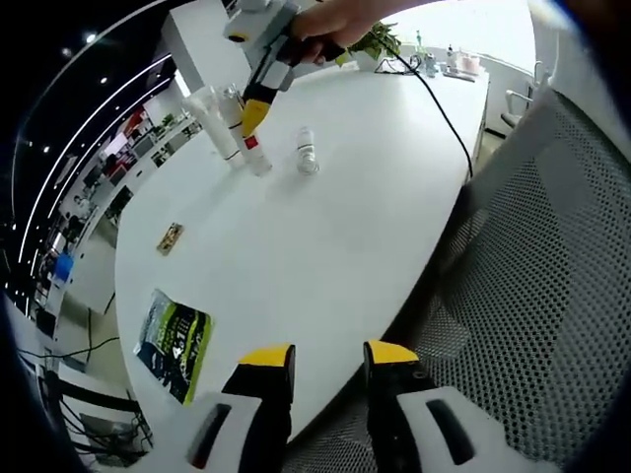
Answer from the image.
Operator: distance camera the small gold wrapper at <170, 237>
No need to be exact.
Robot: 31 cm.
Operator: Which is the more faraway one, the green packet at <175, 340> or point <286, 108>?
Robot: Point <286, 108>.
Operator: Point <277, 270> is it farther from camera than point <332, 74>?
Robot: No.
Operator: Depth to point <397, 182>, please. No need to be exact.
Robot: 23 cm.
